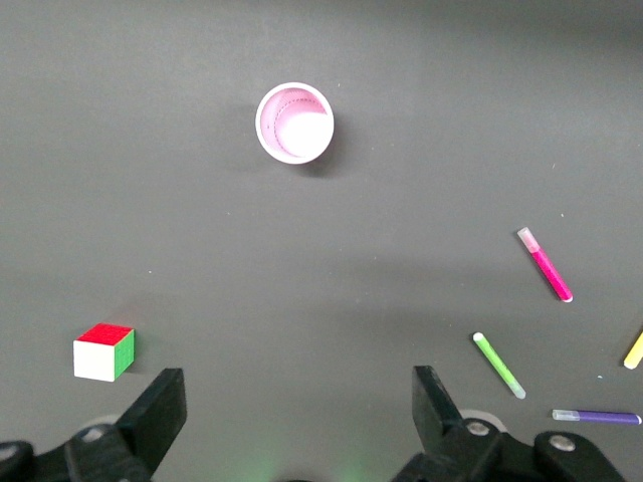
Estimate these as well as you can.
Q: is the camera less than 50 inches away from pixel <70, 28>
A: Yes.
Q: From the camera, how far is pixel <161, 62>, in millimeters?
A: 527
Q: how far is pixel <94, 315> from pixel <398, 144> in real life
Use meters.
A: 0.541
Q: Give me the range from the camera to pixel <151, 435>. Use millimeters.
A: 122
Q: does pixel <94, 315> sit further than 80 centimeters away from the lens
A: No.
